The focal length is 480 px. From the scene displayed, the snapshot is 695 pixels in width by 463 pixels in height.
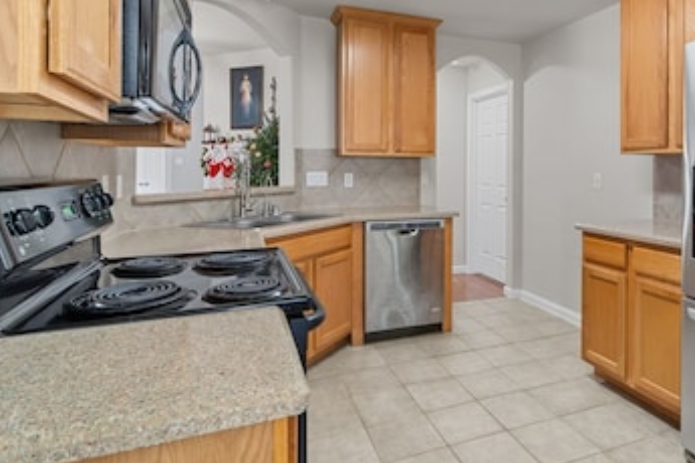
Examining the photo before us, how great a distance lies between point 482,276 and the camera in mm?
5295

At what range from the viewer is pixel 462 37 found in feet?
13.0

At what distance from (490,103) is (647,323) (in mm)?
3320

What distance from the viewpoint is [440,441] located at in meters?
2.22

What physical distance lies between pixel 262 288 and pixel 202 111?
4654 millimetres

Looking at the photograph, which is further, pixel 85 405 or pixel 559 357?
pixel 559 357

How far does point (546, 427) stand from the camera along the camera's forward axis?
2232 mm

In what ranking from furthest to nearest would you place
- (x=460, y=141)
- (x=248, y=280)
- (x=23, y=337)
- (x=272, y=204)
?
(x=460, y=141), (x=272, y=204), (x=248, y=280), (x=23, y=337)

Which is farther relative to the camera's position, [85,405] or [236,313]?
[236,313]

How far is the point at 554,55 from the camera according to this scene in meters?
3.62

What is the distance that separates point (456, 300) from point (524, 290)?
63 centimetres

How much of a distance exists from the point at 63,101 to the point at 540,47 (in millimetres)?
3953

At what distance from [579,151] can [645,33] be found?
49.6 inches

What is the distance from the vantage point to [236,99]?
544 cm

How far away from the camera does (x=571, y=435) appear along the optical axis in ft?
7.07

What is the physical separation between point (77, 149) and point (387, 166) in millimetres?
2478

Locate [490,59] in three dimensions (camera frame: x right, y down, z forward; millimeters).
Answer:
(1315, -1569, 4054)

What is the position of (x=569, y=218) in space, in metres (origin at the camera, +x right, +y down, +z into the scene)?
(1.81, -0.10, 3.64)

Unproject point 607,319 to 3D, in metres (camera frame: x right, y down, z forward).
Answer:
(1.41, 0.47, 2.45)

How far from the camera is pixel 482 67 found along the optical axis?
4.88 meters

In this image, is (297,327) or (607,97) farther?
(607,97)

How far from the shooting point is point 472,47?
4.00m

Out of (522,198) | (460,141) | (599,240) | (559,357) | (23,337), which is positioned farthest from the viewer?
(460,141)
